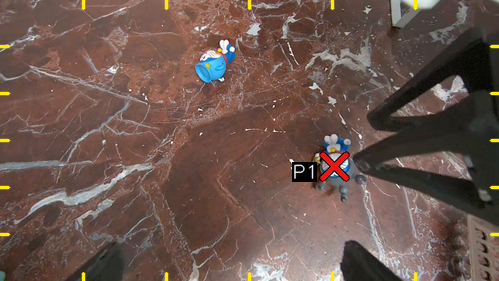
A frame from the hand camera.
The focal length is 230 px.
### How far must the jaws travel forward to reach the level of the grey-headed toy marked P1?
10.7 cm

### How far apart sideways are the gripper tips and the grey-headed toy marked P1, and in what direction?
Right by 9.6 cm

